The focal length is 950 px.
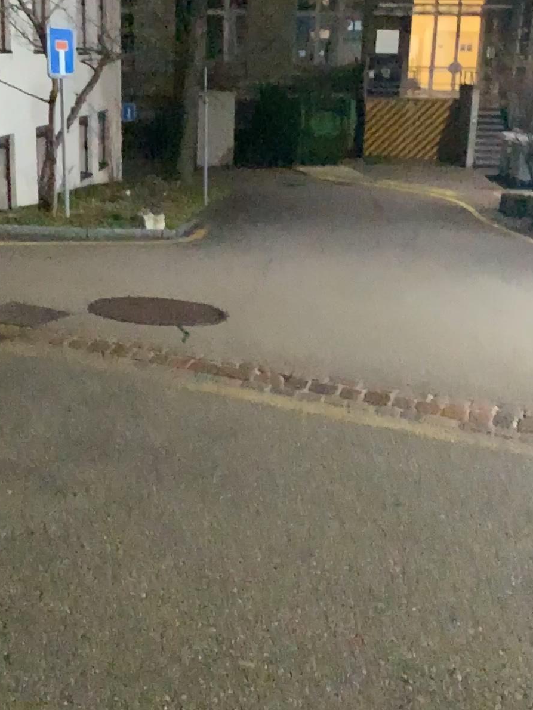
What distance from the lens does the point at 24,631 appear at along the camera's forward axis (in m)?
2.82

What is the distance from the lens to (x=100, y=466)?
4010 millimetres

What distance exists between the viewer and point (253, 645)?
9.40 feet

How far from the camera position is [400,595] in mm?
3196

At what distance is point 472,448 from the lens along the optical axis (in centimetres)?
450

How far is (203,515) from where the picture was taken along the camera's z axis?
3.65 meters

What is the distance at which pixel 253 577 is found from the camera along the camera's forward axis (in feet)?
10.6

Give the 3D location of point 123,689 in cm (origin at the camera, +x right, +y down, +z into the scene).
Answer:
(-39, 90, 261)

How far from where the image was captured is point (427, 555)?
3.47 metres

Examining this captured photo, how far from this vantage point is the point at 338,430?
462cm
